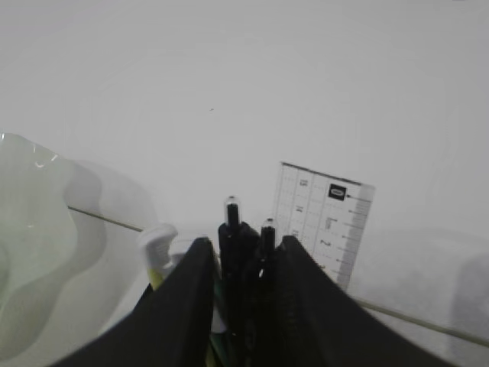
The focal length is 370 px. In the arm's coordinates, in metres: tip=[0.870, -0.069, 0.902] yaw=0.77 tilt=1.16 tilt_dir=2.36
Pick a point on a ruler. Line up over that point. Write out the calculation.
Ruler: at (322, 208)
Where the gripper would land: (242, 257)
Gap right in the picture ≈ 0.025 m
Gap up in the picture ≈ 0.006 m
Picture right, in the arm's axes = (cos(yaw), sin(yaw)) = (cos(0.77), sin(0.77)) = (0.718, 0.696)
Picture up, in the arm's axes = (-sin(yaw), cos(yaw)) = (-0.696, 0.718)
Move = gap right * picture right + gap up * picture up = 0.025 * (0.718, 0.696) + 0.006 * (-0.696, 0.718) = (0.014, 0.022) m
New position = tip + move = (0.870, -0.069) + (0.014, 0.022) = (0.884, -0.047) m
Distance to move = sqrt(0.014^2 + 0.022^2) = 0.026 m
Lined up before moving (within 0.02 m)? 0.026 >= 0.02, so no
